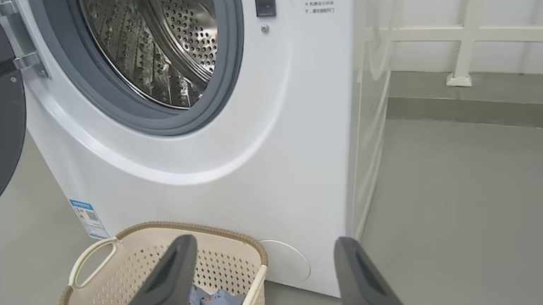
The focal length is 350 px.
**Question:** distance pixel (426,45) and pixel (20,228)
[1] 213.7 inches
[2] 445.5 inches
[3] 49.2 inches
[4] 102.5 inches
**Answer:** 3

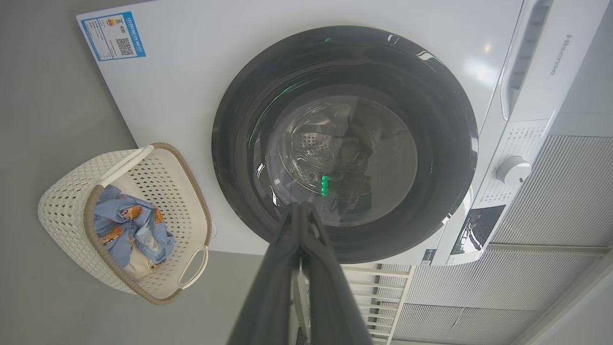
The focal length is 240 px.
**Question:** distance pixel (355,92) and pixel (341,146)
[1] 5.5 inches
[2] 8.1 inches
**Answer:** 1

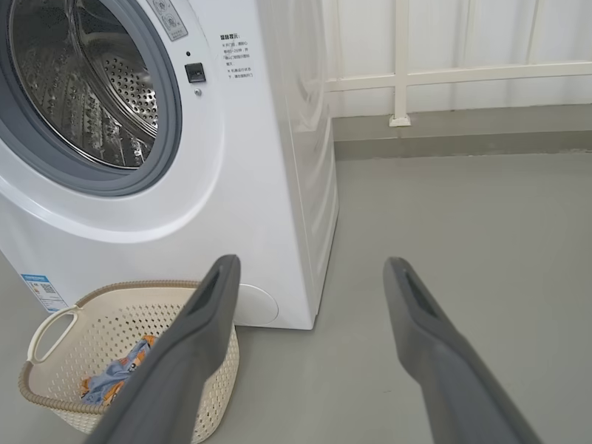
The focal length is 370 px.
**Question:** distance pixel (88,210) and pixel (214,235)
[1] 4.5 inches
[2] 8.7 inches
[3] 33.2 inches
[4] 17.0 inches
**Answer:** 2

